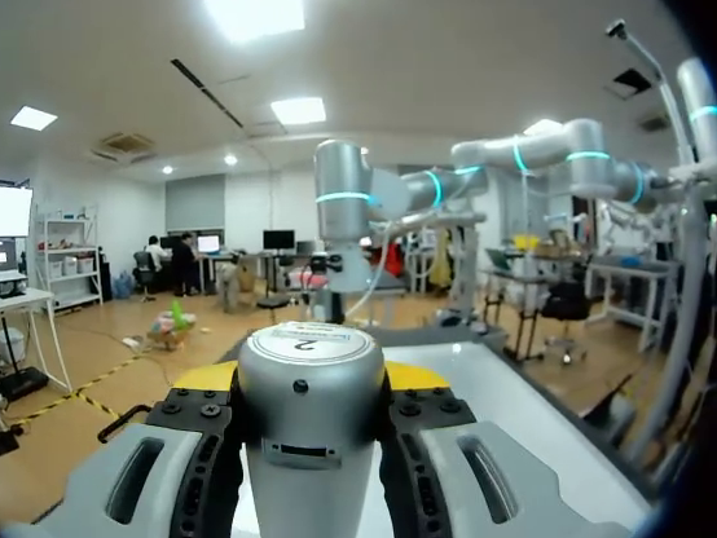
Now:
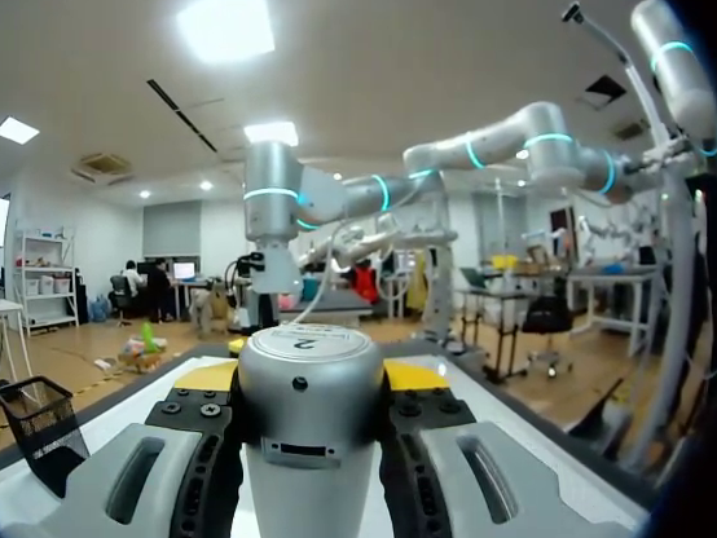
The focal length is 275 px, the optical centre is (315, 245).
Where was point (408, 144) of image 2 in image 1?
[435, 121]
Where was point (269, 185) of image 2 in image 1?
[344, 189]
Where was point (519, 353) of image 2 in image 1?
[538, 337]
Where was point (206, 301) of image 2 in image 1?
[233, 276]
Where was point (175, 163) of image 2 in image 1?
[199, 139]
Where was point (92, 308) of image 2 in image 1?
[116, 285]
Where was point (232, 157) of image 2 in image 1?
[257, 132]
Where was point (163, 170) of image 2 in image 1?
[187, 145]
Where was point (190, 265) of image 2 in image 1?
[215, 238]
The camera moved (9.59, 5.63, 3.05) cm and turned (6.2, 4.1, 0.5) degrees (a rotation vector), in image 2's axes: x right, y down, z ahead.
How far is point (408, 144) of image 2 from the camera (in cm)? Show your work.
Same point in image 1: (435, 121)
Lens distortion: too large to triangulate
Depth ≈ 349.8 cm
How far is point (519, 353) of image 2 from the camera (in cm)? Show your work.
Same point in image 1: (538, 337)
Lens distortion: too large to triangulate
Depth ≈ 200.5 cm
